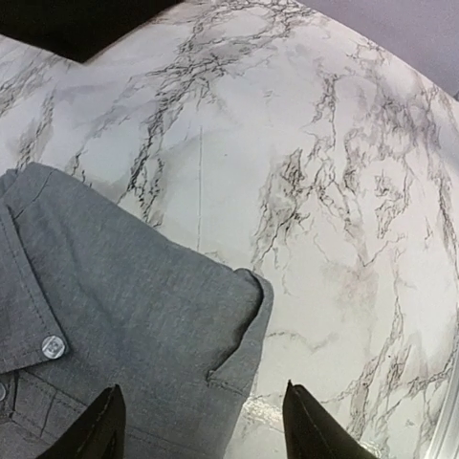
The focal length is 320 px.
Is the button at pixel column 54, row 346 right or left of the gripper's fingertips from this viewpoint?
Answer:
left
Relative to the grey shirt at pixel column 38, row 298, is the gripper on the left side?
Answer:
No
